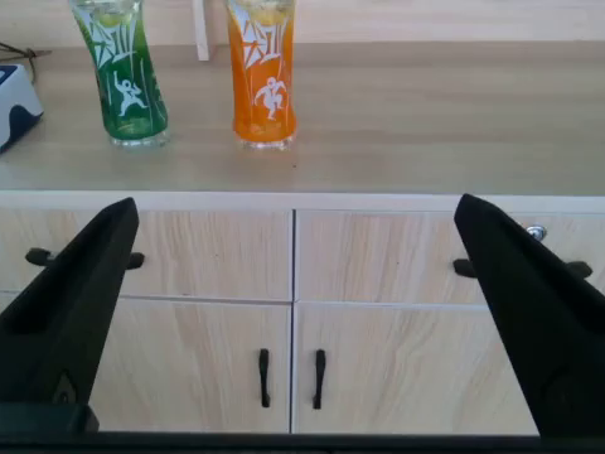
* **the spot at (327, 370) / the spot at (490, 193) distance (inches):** 10.5
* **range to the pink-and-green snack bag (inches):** Not visible
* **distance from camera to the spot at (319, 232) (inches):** 15.4
